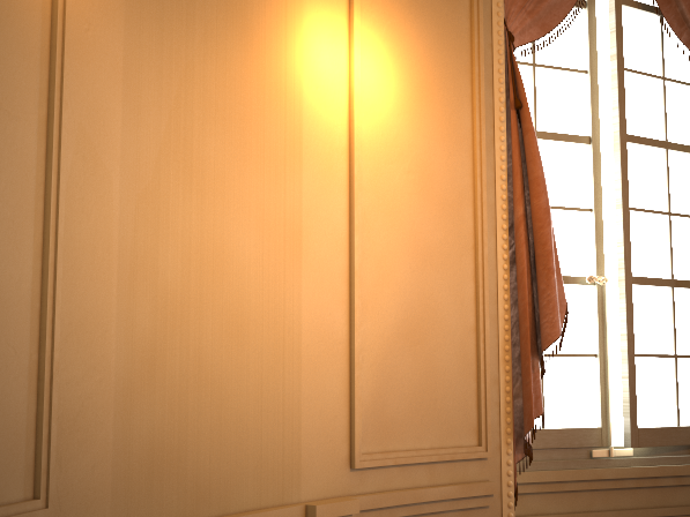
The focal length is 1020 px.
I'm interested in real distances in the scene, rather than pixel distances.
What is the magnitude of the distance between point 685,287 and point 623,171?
0.62 metres

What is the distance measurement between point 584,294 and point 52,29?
281 centimetres

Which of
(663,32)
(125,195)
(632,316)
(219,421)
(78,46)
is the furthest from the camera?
(663,32)

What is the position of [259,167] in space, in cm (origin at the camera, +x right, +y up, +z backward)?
(-26, 27, -308)

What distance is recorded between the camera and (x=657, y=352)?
4.44 meters

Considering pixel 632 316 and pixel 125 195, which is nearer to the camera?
pixel 125 195

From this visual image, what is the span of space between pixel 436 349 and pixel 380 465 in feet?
1.65

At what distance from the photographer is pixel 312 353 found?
3.22 meters

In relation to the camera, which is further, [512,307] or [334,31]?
[512,307]

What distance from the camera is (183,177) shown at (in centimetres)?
276

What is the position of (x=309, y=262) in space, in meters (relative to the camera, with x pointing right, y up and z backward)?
(-0.11, -0.01, -3.24)

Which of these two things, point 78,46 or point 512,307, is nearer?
point 78,46

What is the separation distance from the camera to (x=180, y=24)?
2788 mm

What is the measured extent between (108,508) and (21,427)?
0.39m

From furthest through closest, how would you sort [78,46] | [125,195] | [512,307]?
[512,307] → [125,195] → [78,46]

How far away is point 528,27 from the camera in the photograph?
13.6 feet

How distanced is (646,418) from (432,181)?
1483 mm

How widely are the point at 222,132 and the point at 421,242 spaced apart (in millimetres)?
1023

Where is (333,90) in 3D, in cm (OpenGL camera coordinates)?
(-4, 56, -341)

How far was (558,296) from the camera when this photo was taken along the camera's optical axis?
3.90 meters

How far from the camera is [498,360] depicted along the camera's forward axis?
3.89 meters

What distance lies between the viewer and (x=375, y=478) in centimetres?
342

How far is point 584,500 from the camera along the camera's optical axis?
14.1 ft
